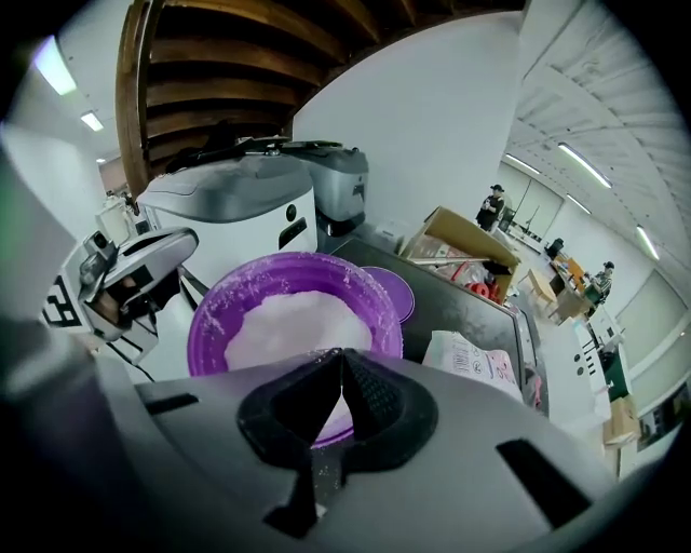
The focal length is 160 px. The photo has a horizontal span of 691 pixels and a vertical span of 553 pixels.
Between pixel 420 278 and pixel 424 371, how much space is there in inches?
15.17

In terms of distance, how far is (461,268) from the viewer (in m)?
0.467

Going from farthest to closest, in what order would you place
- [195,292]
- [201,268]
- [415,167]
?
[415,167], [195,292], [201,268]

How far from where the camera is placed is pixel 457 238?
757 mm

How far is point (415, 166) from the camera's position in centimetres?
106.3

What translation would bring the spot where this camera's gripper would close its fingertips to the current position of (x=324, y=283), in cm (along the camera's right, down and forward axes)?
(-1.6, -4.1, 6.8)

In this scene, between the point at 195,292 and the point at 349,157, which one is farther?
the point at 349,157

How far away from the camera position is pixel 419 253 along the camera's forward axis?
2.536 feet

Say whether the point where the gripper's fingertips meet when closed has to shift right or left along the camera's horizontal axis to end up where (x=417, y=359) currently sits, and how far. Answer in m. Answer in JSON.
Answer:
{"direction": "right", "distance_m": 0.137}

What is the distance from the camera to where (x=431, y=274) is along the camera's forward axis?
1.432 ft

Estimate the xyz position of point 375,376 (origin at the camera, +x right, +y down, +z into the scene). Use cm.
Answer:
(1.5, 5.3, 7.4)

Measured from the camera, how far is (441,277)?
43.5 centimetres

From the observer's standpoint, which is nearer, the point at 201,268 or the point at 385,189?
the point at 201,268

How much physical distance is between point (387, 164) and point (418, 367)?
4.680 ft

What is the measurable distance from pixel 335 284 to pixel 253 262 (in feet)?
0.288

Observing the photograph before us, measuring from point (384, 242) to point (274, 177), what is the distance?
75.1 cm

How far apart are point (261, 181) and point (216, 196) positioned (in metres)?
0.111

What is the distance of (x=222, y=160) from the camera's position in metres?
0.335

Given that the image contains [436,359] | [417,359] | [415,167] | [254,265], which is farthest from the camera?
[415,167]

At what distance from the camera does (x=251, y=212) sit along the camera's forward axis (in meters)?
0.339

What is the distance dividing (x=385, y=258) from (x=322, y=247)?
579mm

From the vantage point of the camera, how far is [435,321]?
324 millimetres

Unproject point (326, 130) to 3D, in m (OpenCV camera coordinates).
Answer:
(-0.159, -1.205, 1.119)

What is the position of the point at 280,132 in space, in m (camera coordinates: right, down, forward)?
(-0.658, -1.414, 1.279)

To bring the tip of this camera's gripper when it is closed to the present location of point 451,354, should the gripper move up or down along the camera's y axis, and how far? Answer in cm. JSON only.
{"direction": "down", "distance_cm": 5.7}

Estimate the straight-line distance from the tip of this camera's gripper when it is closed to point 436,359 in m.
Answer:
0.164

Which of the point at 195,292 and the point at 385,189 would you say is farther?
the point at 385,189
